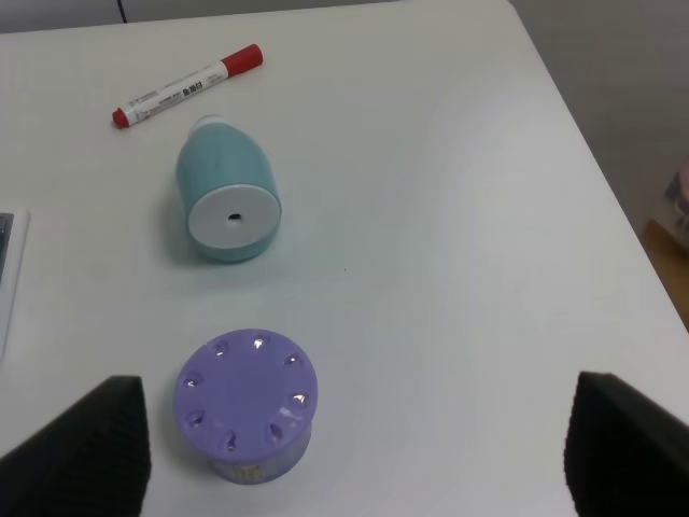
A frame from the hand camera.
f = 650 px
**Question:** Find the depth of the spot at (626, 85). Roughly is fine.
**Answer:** roughly 91cm

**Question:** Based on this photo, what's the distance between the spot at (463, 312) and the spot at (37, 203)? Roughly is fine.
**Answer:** roughly 33cm

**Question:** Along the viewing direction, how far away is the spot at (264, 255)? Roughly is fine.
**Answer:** roughly 47cm

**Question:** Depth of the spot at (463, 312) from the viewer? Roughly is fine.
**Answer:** roughly 44cm

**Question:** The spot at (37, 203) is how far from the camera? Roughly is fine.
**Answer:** roughly 50cm

